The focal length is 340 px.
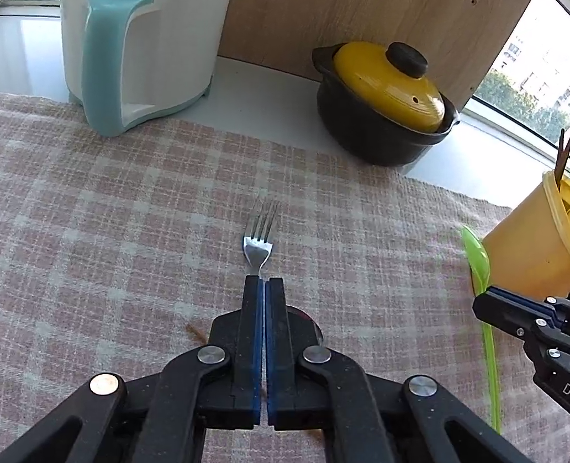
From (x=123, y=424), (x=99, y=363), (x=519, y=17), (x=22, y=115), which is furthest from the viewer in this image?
(x=519, y=17)

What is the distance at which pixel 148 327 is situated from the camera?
0.720 ft

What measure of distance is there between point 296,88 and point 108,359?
0.383 metres

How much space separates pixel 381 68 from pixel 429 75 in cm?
17.0

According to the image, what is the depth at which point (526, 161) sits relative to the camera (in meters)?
0.600

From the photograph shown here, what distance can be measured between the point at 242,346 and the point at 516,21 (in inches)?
21.42

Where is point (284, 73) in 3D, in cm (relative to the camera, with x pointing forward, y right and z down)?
(43.6, 0.1, -21.8)

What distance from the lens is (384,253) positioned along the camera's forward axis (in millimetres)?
322

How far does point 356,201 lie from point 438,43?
0.895ft

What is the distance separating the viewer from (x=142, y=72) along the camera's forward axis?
9.79 inches

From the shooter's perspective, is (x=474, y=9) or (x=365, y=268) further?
(x=474, y=9)

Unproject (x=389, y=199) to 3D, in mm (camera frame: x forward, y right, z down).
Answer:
(363, 115, -34)

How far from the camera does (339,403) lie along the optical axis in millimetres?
72

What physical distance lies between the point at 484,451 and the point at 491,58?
0.534 metres

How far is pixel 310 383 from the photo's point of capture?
8.1 cm

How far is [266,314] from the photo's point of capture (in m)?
0.104

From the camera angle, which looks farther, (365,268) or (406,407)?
(365,268)

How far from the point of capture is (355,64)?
32.3 cm

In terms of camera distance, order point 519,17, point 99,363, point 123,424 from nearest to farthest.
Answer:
point 123,424, point 99,363, point 519,17

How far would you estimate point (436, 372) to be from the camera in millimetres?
274

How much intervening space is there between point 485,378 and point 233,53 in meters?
0.495

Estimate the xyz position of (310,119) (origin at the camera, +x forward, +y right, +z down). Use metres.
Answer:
(0.395, 0.032, -0.134)

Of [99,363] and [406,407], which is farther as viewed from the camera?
[99,363]
